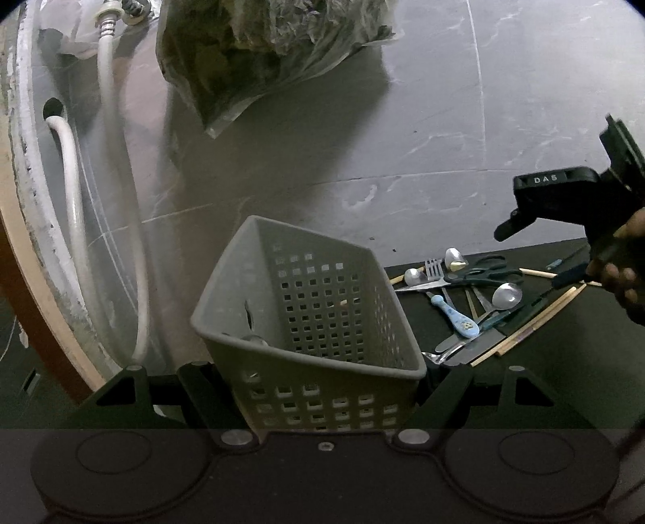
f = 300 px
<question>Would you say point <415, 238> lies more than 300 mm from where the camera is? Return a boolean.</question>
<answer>true</answer>
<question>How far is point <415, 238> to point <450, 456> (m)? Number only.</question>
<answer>0.429</answer>
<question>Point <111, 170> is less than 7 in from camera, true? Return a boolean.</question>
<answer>false</answer>
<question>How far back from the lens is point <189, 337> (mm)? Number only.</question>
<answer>511</answer>
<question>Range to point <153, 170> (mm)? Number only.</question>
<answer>367</answer>
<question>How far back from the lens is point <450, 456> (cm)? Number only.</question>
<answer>5.0</answer>
